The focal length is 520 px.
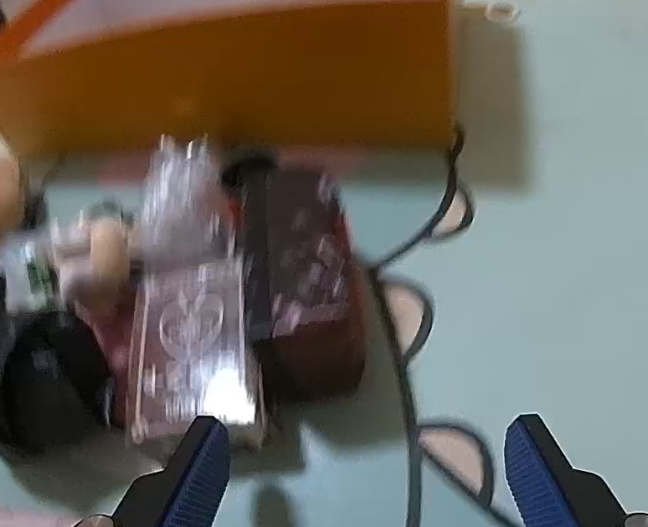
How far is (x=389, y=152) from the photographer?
201 millimetres

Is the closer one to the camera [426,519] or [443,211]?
[426,519]

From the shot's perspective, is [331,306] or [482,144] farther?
[482,144]

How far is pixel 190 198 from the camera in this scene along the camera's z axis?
16.5cm

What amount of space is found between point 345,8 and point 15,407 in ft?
0.501

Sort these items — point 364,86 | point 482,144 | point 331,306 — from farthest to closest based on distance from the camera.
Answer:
point 482,144 → point 364,86 → point 331,306

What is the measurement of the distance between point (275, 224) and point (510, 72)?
15.5 centimetres

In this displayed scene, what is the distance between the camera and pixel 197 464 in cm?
9.4

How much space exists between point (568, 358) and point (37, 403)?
15.4 centimetres

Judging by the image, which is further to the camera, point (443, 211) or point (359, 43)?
point (443, 211)

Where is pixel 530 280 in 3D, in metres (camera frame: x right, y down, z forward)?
(0.066, 0.005, 0.156)

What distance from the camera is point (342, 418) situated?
142 mm

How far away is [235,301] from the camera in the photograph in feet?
0.487

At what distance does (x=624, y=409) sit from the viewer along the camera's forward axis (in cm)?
12.4

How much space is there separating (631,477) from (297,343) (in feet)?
0.318

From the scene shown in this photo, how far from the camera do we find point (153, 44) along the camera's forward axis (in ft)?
0.562

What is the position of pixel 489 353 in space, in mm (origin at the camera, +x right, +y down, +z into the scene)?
(48, 26, 144)

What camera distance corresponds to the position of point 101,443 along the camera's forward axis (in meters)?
0.151

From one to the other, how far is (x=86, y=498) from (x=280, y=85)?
0.155 metres

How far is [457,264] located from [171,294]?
9.2cm

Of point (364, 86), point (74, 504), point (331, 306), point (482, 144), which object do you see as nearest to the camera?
point (331, 306)

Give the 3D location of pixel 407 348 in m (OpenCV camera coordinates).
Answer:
(0.025, 0.025, 0.151)

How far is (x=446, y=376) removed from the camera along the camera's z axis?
0.469 ft
